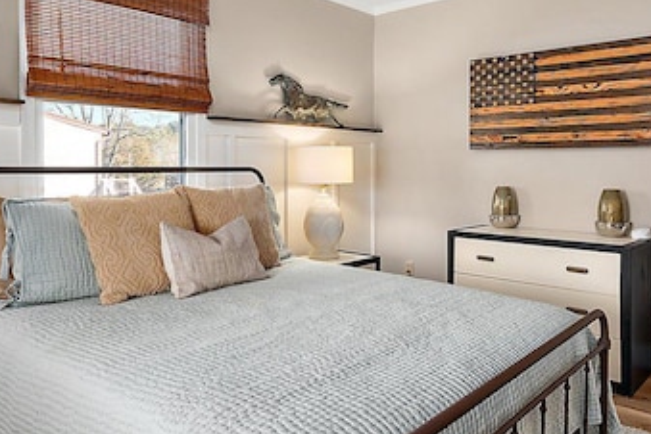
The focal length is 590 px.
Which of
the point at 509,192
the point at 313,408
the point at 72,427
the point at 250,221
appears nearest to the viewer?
the point at 313,408

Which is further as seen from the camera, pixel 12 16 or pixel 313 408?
pixel 12 16

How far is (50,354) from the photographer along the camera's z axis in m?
1.82

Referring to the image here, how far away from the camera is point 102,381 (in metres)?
1.56

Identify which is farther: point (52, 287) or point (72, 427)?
point (52, 287)

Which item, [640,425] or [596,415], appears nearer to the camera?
[596,415]

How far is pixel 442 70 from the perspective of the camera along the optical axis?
13.7 ft

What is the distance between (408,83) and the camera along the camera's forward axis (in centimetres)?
441

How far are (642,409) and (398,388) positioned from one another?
1.98 meters

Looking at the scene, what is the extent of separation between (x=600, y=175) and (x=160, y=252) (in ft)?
8.25

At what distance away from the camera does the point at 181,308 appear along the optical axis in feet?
7.36

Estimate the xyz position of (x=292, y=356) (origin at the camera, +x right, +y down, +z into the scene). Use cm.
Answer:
(-8, 38, 164)

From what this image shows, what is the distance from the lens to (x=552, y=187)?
3616 mm

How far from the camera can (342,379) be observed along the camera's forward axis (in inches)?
57.3

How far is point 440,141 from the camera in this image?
423 cm

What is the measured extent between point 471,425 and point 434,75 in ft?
10.7

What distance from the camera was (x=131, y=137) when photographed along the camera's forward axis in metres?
3.34

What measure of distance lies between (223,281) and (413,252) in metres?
2.18

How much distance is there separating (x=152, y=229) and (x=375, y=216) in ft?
7.82

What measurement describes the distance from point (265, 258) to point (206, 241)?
16.0 inches

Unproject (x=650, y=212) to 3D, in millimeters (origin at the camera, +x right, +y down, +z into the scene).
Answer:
(1868, -28, 3179)

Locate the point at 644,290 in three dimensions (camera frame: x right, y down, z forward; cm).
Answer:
(177, 41, 306)

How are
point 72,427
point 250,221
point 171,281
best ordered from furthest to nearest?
point 250,221 > point 171,281 > point 72,427
